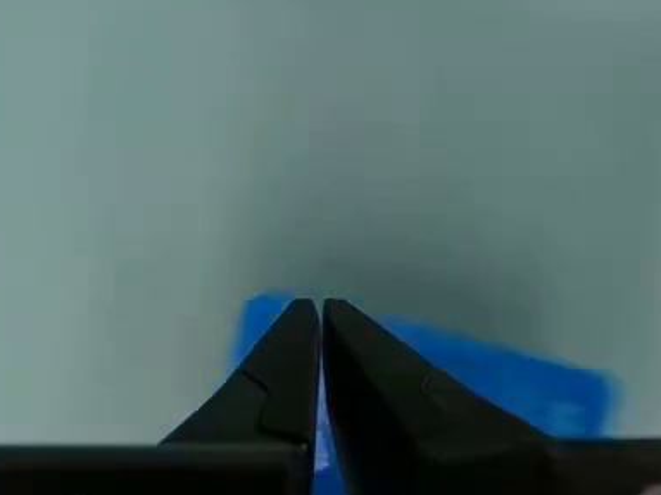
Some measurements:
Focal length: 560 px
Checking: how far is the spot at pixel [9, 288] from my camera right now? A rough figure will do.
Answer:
around 10 inches
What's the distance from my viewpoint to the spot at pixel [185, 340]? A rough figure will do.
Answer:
around 10 inches
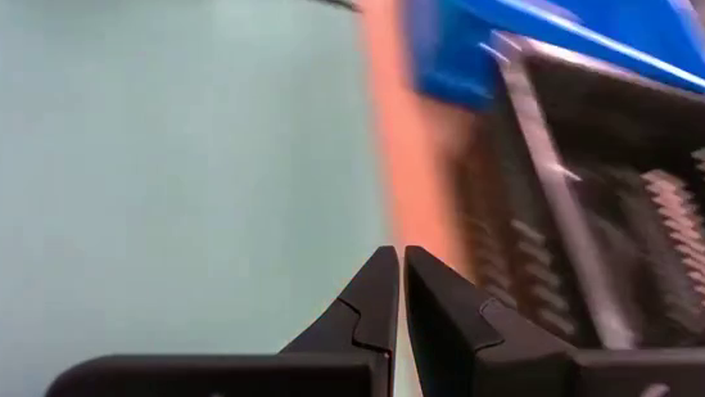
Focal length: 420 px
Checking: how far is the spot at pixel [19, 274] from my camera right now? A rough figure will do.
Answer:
around 9 inches
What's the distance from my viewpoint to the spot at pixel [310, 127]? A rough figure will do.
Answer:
around 14 inches
